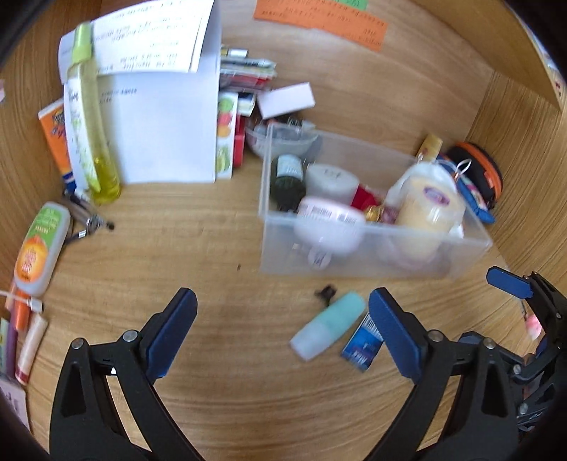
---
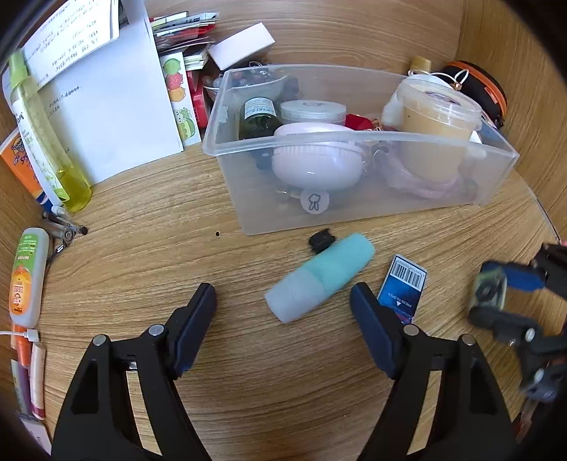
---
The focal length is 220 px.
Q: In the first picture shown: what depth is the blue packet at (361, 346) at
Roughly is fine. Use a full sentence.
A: The distance between the camera and the blue packet at (361, 346) comes out to 146 mm.
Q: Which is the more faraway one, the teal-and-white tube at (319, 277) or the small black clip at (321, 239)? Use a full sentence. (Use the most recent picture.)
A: Comparing the small black clip at (321, 239) and the teal-and-white tube at (319, 277), the more distant object is the small black clip.
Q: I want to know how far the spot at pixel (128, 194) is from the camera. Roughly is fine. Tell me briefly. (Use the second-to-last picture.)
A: The spot at pixel (128, 194) sits 219 mm from the camera.
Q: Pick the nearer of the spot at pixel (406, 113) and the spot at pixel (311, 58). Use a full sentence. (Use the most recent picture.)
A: Of the spot at pixel (311, 58) and the spot at pixel (406, 113), the one nearer the lens is the spot at pixel (406, 113).
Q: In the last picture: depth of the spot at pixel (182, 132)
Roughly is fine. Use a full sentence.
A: In camera coordinates, the spot at pixel (182, 132) has a depth of 203 mm.
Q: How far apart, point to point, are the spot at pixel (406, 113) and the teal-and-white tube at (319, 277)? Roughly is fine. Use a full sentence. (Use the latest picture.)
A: The Euclidean distance from the spot at pixel (406, 113) to the teal-and-white tube at (319, 277) measures 124 mm.
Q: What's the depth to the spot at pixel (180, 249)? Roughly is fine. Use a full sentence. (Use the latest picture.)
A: The z-distance from the camera to the spot at pixel (180, 249) is 141 mm.
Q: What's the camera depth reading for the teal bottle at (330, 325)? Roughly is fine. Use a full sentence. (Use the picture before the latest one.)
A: In camera coordinates, the teal bottle at (330, 325) has a depth of 149 mm.
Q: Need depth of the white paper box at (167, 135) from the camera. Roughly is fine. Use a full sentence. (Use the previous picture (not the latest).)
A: As far as I can tell, the white paper box at (167, 135) is 204 mm from the camera.
